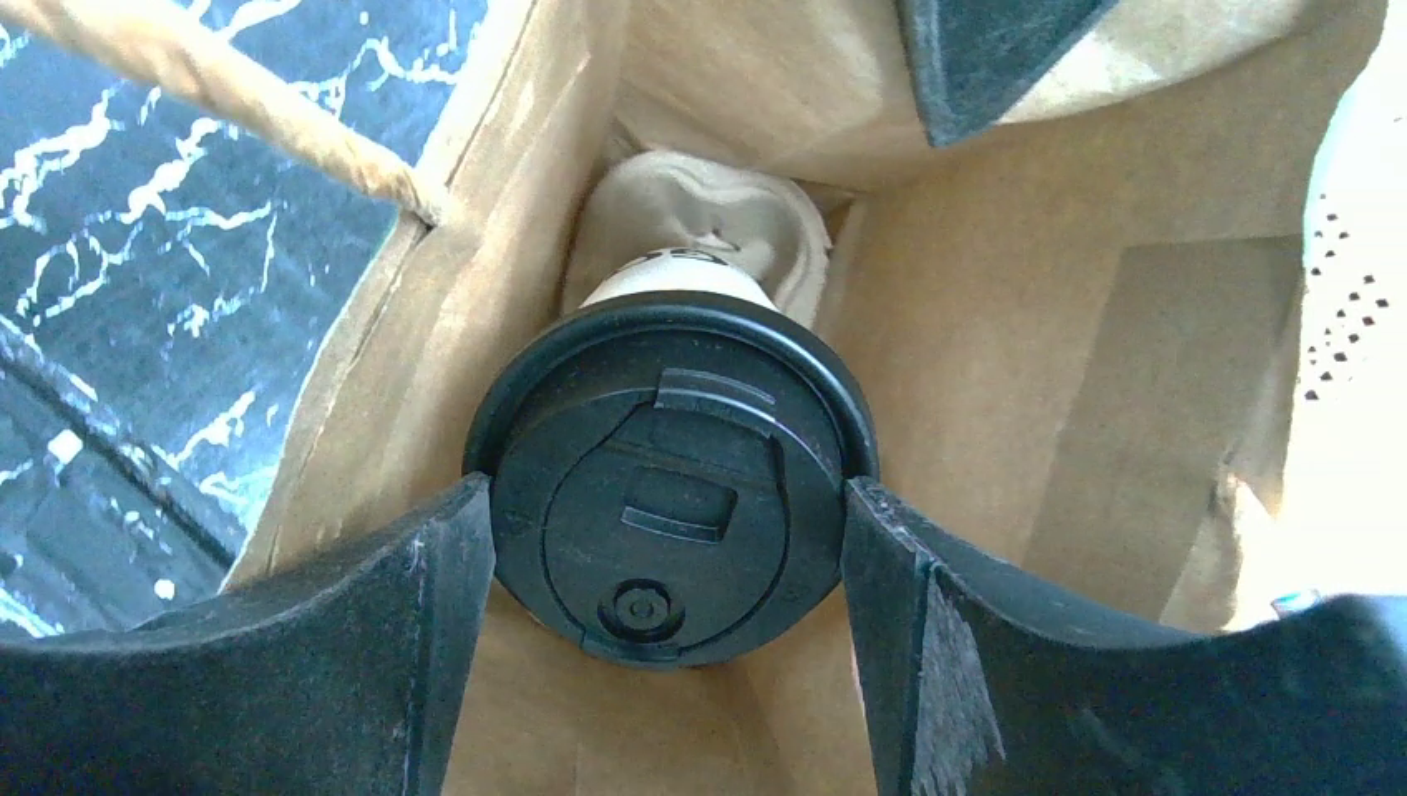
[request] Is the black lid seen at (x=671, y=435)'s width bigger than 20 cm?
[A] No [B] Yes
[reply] A
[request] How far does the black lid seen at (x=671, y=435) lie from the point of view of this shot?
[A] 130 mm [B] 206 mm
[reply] A
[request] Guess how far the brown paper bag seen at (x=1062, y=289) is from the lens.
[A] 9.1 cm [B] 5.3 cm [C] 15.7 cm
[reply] C
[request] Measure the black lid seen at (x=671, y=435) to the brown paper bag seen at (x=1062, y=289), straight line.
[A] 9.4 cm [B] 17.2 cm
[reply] A
